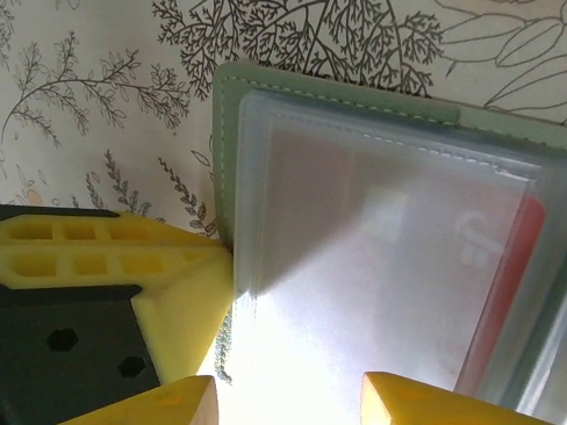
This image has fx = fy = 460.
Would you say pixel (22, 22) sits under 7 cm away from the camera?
No

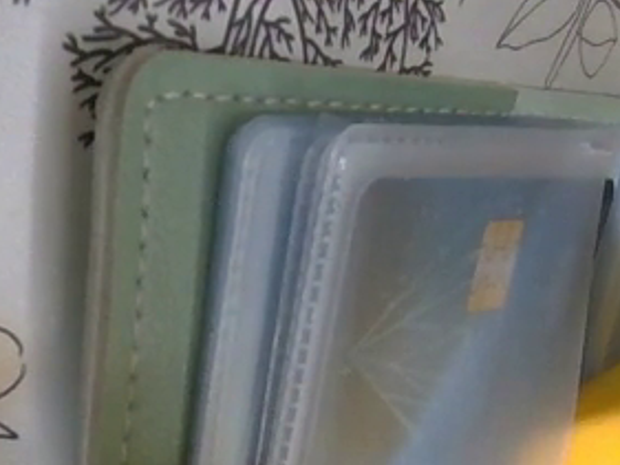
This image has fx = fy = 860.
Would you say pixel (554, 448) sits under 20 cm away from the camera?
Yes

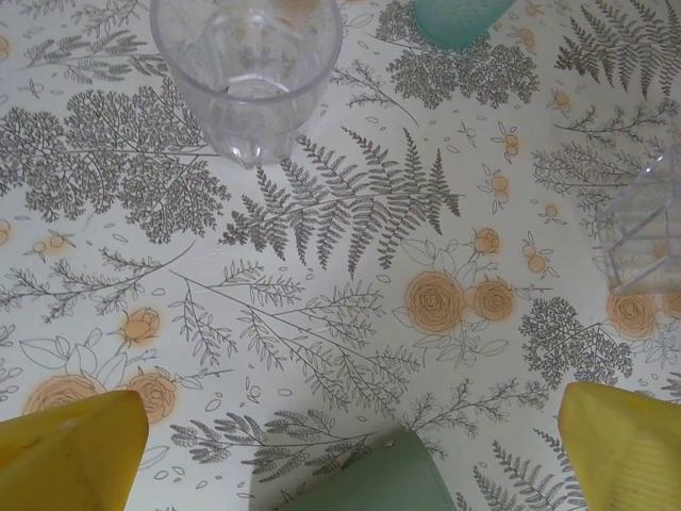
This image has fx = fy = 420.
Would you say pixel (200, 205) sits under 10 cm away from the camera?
No

